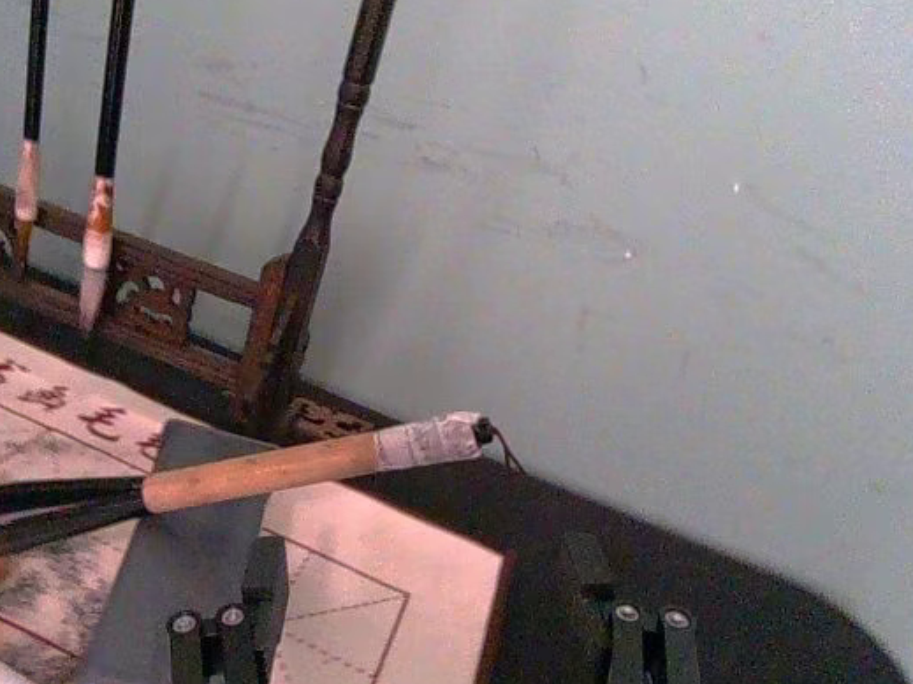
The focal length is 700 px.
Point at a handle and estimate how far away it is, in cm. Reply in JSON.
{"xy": [445, 438], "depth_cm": 21.3}
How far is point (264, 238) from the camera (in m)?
0.45
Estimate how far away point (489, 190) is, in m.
0.40
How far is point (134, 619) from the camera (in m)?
0.21
